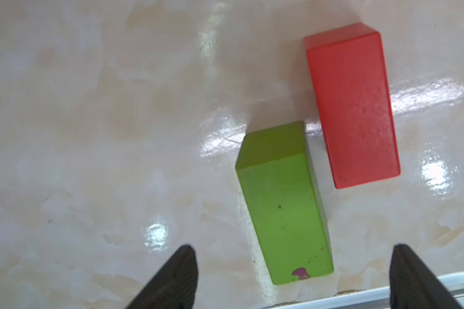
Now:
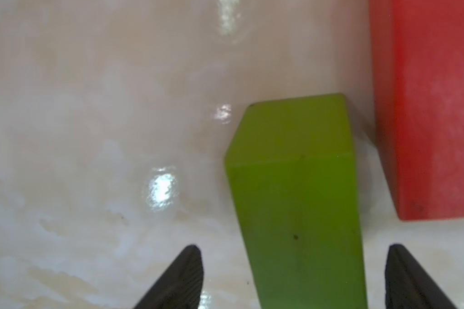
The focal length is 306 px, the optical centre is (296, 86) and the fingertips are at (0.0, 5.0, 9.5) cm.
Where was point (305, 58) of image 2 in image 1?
[276, 103]
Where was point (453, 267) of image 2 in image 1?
[392, 227]
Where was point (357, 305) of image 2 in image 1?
[322, 246]
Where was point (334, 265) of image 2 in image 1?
[303, 219]
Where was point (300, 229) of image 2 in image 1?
[281, 201]
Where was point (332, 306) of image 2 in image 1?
[307, 250]
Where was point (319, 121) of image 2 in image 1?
[287, 138]
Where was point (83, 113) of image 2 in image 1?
[137, 154]
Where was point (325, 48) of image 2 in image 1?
[287, 95]
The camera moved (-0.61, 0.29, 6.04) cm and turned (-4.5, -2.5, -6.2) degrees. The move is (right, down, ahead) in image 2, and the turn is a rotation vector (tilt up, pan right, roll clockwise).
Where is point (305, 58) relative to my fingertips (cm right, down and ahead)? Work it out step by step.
Same point in image 1: (276, 103)
Lens distortion: small, but non-square pixels can throw off triangulation
Depth by eye ≈ 9.0 cm
Right of the camera = (x − centre x) × depth ÷ focal length = (305 − 296) × 9.0 ÷ 306 = 0.3 cm
Down from the camera = (y − centre y) × depth ÷ focal length = (58 − 86) × 9.0 ÷ 306 = -0.8 cm
From the fingertips = (right, down, depth) − fingertips = (0.3, -0.8, 9.0) − (0.0, 5.0, 9.5) = (0.3, -5.8, -0.5) cm
Between the fingers? no
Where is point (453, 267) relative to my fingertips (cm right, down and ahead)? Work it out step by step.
Same point in image 1: (392, 227)
Lens distortion: small
Corrected for the turn = (392, 227) rotated by (4.5, 2.5, 6.2) degrees = (389, 210)
Disparity in x = 389 − 453 = -64 px
Pixels from centre = 389 − 296 = 93 px
Depth = (focal length × move right − pixels from centre × move ahead) ÷ disparity = (306 × (-0.61) − 93 × 6.04) ÷ (-64) = (-186.66 − 561.72) ÷ (-64) = -748.38 ÷ (-64) = 11.7 cm
Right of the camera ≈ 6.1 cm
Down from the camera ≈ 6.5 cm
From the fingertips = (right, down, depth) − fingertips = (6.1, 6.5, 11.7) − (0.0, 5.0, 9.5) = (6.1, 1.5, 2.2) cm
Between the fingers? no
